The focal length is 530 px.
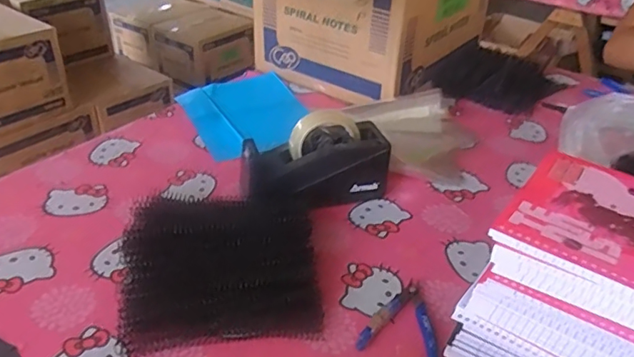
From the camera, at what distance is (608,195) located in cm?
42.6

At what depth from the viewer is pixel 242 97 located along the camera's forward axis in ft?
3.455

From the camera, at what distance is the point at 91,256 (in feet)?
2.159

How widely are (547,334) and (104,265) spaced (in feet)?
1.623

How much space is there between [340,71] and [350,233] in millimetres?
428

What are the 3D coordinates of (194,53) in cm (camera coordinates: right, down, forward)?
(-64.3, -65.8, 279.3)

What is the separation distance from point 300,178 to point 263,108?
362 millimetres

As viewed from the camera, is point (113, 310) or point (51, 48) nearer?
point (113, 310)

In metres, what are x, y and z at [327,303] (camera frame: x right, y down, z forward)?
(0.012, 0.143, 0.606)

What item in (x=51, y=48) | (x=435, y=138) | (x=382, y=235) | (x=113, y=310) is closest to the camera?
(x=113, y=310)

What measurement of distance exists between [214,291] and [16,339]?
0.672 ft

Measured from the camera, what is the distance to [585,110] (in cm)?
65.7

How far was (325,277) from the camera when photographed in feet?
2.087

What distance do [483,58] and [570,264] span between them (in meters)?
0.890

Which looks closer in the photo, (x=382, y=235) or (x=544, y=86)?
(x=382, y=235)

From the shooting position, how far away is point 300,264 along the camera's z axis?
24.15 inches

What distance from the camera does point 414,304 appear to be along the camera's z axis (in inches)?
23.76

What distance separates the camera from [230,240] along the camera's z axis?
24.58 inches

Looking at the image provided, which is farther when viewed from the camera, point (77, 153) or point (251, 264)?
point (77, 153)

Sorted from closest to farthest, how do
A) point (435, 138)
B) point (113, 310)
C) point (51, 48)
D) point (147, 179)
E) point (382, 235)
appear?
point (113, 310)
point (382, 235)
point (147, 179)
point (435, 138)
point (51, 48)

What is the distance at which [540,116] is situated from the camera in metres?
1.022

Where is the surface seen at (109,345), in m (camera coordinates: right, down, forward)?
(-0.213, 0.172, 0.545)

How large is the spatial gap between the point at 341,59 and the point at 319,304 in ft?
1.849
